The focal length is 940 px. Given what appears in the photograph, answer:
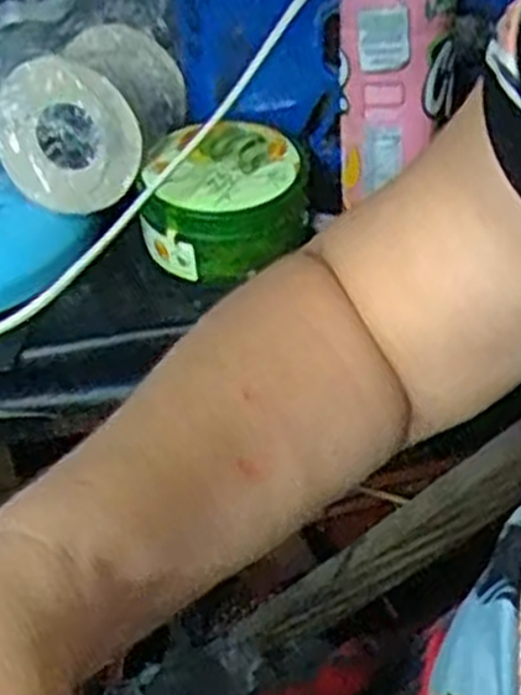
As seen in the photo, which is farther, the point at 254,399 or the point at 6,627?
the point at 254,399

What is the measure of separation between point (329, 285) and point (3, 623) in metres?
0.19

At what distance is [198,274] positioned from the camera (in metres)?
0.58

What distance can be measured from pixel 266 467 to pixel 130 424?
0.163ft

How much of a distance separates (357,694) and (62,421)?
239mm

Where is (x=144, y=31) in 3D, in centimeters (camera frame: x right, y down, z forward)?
(-7.4, -20.2, 63.6)

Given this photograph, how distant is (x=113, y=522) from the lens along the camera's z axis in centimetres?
23.3

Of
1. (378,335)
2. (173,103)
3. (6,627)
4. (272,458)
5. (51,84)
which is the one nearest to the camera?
(6,627)

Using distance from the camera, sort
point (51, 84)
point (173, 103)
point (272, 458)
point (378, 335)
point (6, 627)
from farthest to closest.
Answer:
point (173, 103)
point (51, 84)
point (378, 335)
point (272, 458)
point (6, 627)

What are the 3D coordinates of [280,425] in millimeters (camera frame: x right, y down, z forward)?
(6, 25, 305)

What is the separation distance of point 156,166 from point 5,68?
98 millimetres

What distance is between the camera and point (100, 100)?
1.779ft

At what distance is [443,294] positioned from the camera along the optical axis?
1.003 ft

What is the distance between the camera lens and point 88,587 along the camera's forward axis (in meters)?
0.22

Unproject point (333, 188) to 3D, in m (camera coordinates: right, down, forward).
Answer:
(0.050, -0.107, 0.655)

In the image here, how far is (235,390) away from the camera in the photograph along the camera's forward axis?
11.81 inches

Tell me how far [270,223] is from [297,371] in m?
0.27

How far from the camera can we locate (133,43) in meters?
0.63

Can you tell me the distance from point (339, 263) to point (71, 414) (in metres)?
0.26

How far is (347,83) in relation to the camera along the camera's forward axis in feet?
1.73

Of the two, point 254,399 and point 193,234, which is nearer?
point 254,399

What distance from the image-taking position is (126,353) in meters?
0.56

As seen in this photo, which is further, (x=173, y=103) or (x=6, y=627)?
(x=173, y=103)
